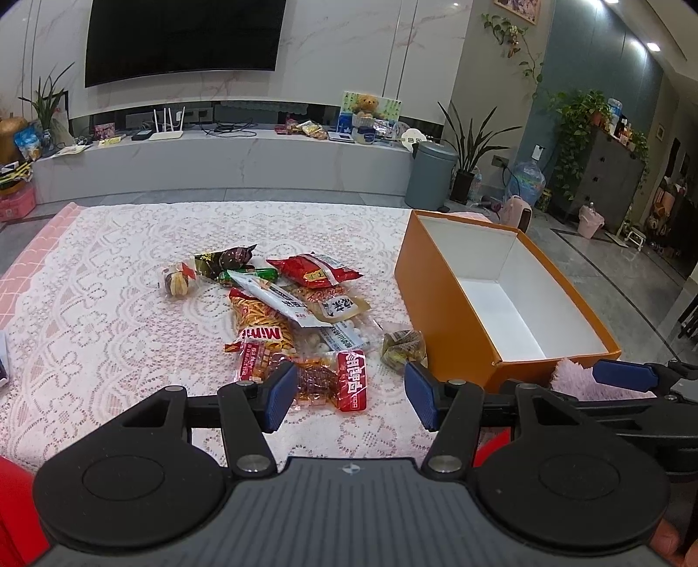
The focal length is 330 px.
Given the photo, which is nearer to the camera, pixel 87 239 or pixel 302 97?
pixel 87 239

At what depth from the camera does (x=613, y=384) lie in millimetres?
172

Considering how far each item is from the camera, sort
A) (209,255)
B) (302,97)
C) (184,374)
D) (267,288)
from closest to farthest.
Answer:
(184,374) → (267,288) → (209,255) → (302,97)

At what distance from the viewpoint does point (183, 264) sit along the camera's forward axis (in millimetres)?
397

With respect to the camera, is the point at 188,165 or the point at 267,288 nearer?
the point at 267,288

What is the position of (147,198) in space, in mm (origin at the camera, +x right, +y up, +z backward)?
(-1161, 538, -1525)

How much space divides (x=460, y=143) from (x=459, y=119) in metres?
0.204

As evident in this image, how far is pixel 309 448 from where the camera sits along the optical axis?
0.906 feet

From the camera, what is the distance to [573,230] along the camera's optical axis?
2.334 metres

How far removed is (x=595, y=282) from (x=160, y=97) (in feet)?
9.520

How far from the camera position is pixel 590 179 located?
2.133 meters

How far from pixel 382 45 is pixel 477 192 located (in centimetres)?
124.4

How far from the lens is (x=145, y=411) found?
0.246ft

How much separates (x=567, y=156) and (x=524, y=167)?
0.511m

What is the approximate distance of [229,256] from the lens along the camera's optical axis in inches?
17.64

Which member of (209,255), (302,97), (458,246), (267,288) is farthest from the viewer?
(302,97)

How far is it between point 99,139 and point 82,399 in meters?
2.100

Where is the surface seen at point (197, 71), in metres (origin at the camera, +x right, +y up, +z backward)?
(-0.897, 1.289, -1.412)

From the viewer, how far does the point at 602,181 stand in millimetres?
2162

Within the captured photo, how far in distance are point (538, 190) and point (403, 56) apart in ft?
4.666

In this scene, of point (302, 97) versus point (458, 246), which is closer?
point (458, 246)

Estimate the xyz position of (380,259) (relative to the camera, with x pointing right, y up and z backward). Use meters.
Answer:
(0.050, 0.058, -0.561)

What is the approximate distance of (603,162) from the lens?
204.1cm
